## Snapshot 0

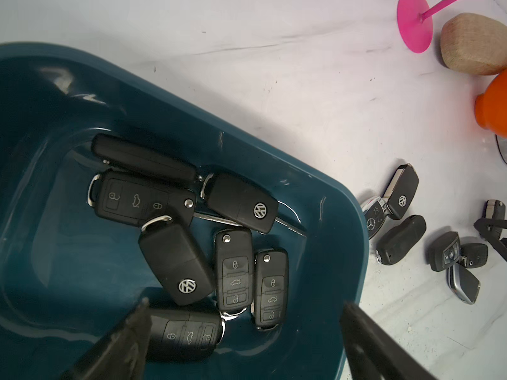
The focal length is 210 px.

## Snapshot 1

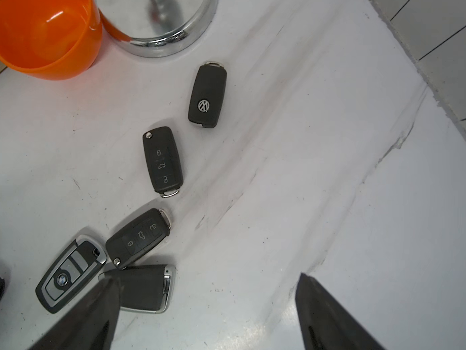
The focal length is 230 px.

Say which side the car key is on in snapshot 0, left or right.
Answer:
left
